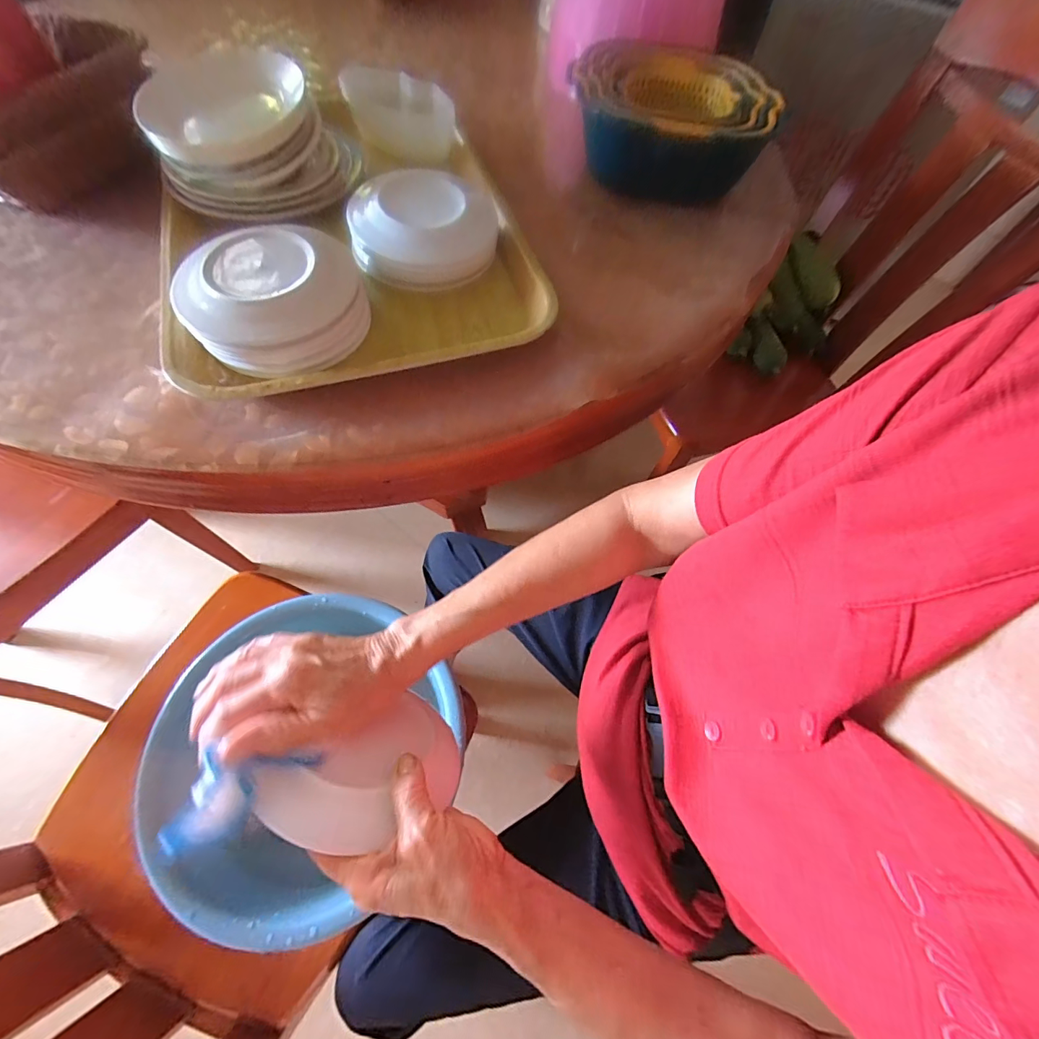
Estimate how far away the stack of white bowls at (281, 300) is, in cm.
38.6
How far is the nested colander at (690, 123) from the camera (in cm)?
53.6
